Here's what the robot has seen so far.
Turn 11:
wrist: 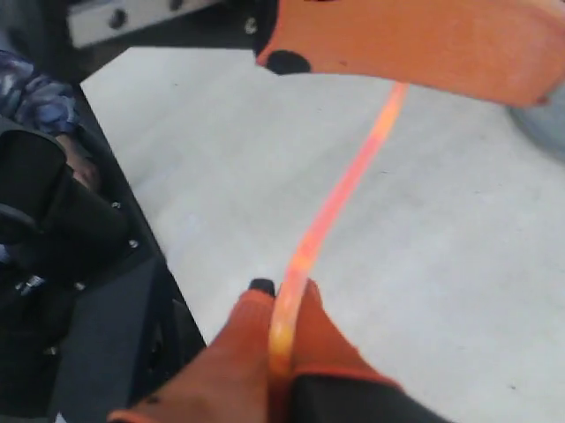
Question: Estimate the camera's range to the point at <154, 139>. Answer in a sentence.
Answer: The point at <154, 139> has a depth from the camera of 61.1 centimeters.

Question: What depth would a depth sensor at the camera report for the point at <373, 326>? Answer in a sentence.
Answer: The distance from the camera to the point at <373, 326> is 34.7 centimeters.

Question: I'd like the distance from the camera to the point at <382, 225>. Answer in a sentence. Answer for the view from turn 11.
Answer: Along the camera's viewing axis, the point at <382, 225> is 39.6 centimeters out.

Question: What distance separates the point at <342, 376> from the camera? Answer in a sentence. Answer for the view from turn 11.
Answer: The distance between the camera and the point at <342, 376> comes out to 7.1 centimeters.

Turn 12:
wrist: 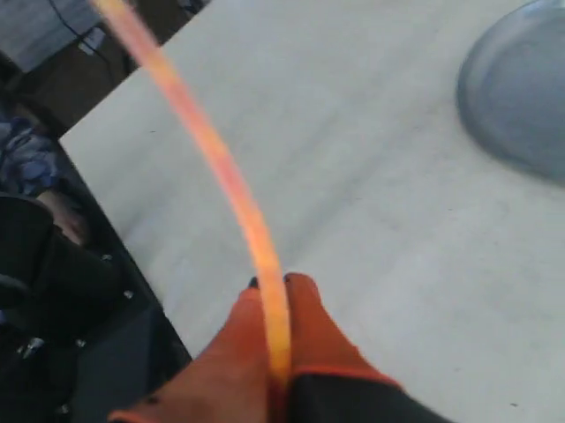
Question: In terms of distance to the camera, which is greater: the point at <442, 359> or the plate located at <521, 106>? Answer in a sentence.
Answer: Depth comparison of the point at <442, 359> and the plate located at <521, 106>: the farther is the plate located at <521, 106>.

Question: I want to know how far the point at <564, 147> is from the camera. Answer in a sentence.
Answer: The point at <564, 147> lies at roughly 37.7 centimeters from the camera.

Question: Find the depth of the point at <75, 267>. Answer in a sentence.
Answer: The distance between the camera and the point at <75, 267> comes out to 40.9 centimeters.

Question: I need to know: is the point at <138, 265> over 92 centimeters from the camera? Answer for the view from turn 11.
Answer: nope

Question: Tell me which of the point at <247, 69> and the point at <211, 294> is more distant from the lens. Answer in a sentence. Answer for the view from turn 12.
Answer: Of the pair the point at <247, 69> and the point at <211, 294>, the one farther out is the point at <247, 69>.

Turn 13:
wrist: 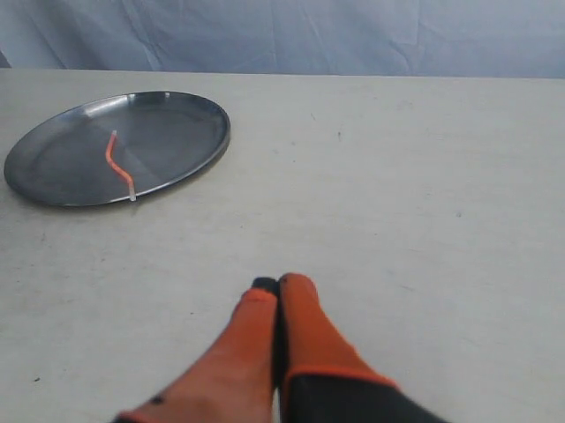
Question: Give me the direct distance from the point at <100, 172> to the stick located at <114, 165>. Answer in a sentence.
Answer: The distance separating the point at <100, 172> and the stick located at <114, 165> is roughly 1.7 centimeters.

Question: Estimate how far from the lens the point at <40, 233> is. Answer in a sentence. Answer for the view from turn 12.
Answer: The point at <40, 233> lies at roughly 38.7 centimeters from the camera.

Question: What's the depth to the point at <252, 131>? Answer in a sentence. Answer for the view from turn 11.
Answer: The camera sees the point at <252, 131> at a depth of 54.0 centimeters.

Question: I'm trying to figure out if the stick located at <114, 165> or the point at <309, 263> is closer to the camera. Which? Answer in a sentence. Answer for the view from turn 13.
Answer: Of the point at <309, 263> and the stick located at <114, 165>, the one nearer the lens is the point at <309, 263>.

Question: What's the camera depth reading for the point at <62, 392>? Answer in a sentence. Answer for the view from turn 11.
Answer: The point at <62, 392> is at a depth of 38.6 centimeters.

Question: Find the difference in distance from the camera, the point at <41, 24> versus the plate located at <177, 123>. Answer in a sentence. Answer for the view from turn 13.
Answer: The depth of the point at <41, 24> exceeds that of the plate located at <177, 123> by 32.5 centimeters.

